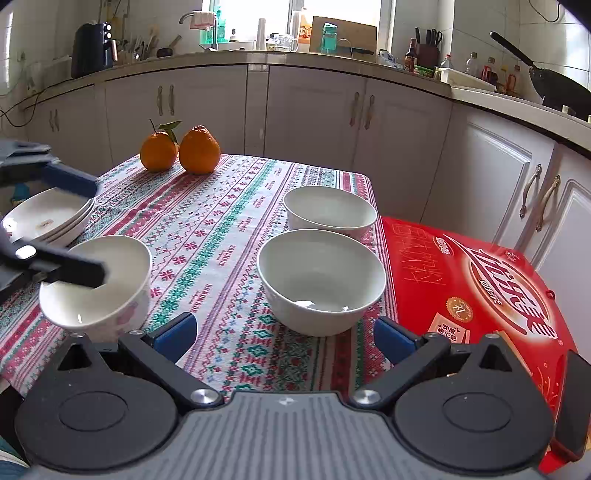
In this image, the depth of the flat red box located at (480, 288) is roughly 31.1 cm.
The spot at (294, 118) lies at roughly 101.2 cm from the camera.
Along the camera's viewing axis, the spot at (402, 46) is 108.9 cm out.
Looking through the camera, the spot at (280, 128) is about 104.7 cm away.
Of the pair the spot at (337, 331) and the spot at (474, 331), the one farther out is the spot at (474, 331).
The spot at (239, 23) is at a depth of 117.6 cm.
The spot at (433, 219) is at a depth of 105.9 cm.
A string stretched from the flat red box located at (480, 288) to the spot at (294, 118) would measure 94.6 cm.
